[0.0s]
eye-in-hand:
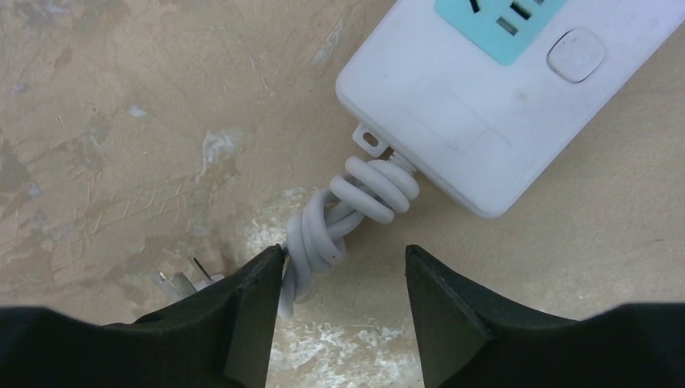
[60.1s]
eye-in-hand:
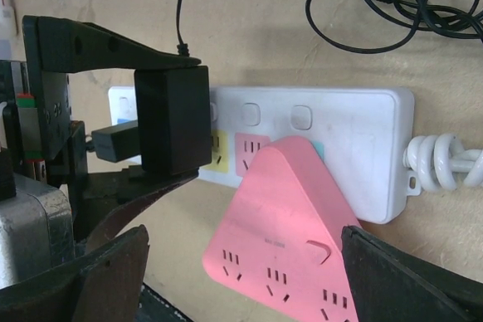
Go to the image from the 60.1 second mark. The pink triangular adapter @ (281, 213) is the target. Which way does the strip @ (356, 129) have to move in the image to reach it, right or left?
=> left
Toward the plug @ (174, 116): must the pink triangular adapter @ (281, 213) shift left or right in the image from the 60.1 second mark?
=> left
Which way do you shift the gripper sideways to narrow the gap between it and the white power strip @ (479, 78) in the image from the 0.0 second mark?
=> right
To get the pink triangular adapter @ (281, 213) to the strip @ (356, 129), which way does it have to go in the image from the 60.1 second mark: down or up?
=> up
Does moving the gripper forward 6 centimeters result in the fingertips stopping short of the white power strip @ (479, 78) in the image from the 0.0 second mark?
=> no
